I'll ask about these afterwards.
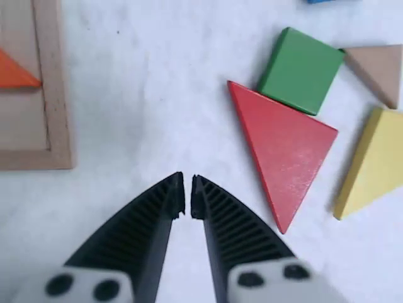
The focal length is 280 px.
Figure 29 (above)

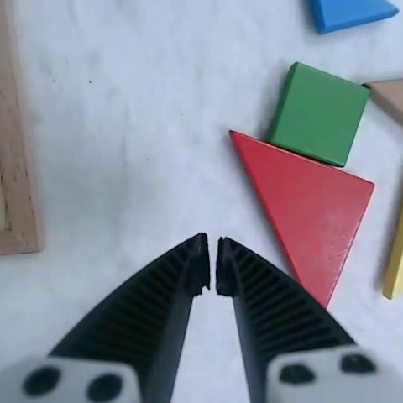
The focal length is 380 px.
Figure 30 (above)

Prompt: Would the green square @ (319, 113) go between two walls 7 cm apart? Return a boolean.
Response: true

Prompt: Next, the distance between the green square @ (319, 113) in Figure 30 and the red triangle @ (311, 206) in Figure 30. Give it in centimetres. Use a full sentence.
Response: The red triangle @ (311, 206) in Figure 30 lies at a distance from the green square @ (319, 113) in Figure 30 of about 4.0 cm.

